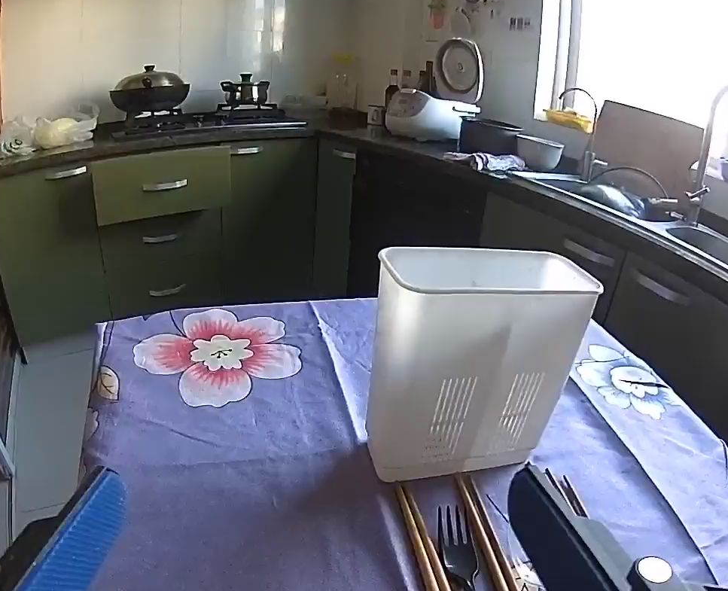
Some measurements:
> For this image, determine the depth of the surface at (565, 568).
7.2 centimetres
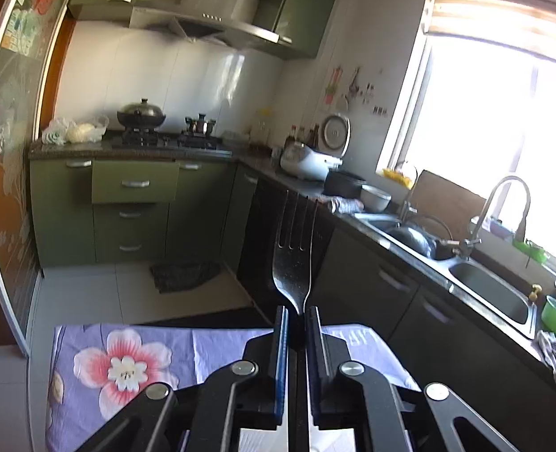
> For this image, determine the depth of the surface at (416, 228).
112.5 centimetres
